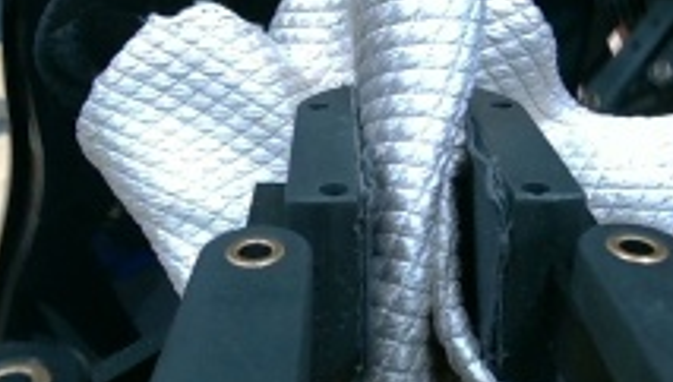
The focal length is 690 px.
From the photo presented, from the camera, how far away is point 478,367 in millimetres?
85

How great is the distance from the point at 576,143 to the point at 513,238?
0.039m

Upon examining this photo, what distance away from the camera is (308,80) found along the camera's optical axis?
0.109 metres

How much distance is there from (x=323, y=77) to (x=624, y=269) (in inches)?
2.29

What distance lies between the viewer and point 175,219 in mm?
103

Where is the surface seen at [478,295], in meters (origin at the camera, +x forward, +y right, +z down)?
(0.088, 0.018, 0.013)

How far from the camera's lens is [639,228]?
76mm

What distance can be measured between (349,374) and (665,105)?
154 millimetres

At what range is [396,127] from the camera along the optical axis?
0.094 meters

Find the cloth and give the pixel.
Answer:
(415,102)

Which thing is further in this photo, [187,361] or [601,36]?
[601,36]

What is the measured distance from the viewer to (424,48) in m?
0.093

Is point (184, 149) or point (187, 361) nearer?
point (187, 361)

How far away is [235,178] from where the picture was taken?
10.5 centimetres

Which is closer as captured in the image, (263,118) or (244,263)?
(244,263)

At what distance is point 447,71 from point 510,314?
3.4cm

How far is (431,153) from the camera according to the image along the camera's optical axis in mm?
92

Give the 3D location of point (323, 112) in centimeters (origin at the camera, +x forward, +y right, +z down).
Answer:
(9.9, -0.2, -1.2)
